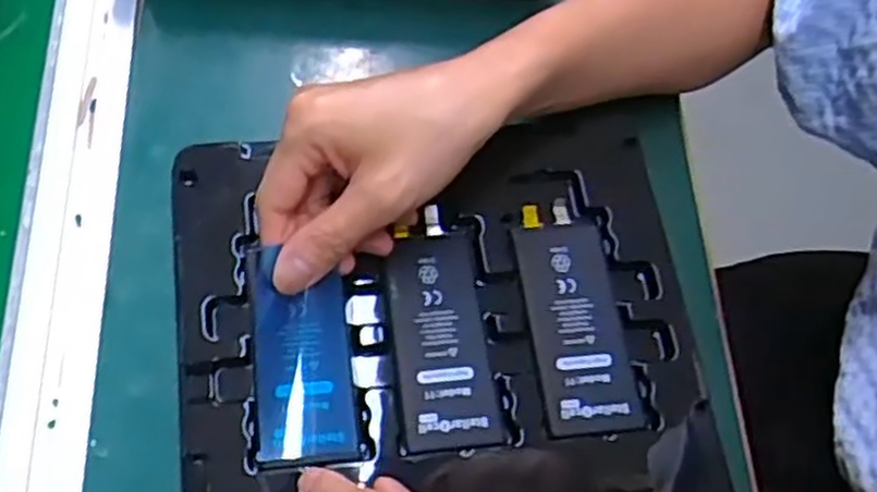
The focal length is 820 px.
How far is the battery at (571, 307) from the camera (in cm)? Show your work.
Endpoints: (532, 205), (582, 436)
Real span ≈ 10.8 cm
Span in pixels = √((582 - 532)² + (436 - 205)²) = 236 px
Depth = focal length × real span / span in pixels = 820 × 10.8 / 236 = 37.5 cm
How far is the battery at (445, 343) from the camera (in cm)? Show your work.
Endpoints: (428, 237), (456, 451)
Real span ≈ 9.8 cm
Span in pixels = √((456 - 428)² + (451 - 237)²) = 216 px
Depth = focal length × real span / span in pixels = 820 × 9.8 / 216 = 37.2 cm
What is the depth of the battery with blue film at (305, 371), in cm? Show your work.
Endpoints: (274, 248), (282, 466)
Real span ≈ 9.7 cm
Span in pixels = √((282 - 274)² + (466 - 248)²) = 218 px
Depth = focal length × real span / span in pixels = 820 × 9.7 / 218 = 36.5 cm
